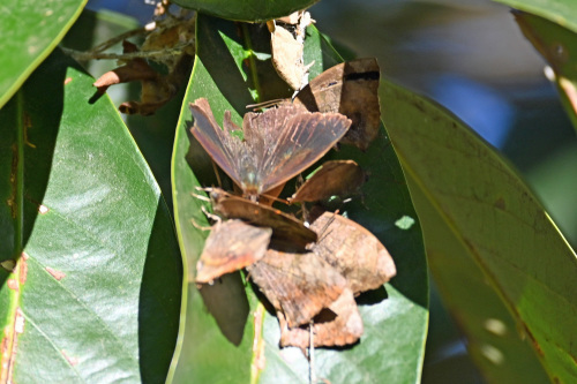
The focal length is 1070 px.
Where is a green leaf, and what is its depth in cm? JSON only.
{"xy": [374, 212], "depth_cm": 42.9}
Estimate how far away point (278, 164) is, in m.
0.414
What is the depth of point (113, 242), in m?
0.432
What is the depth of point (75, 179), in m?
0.442
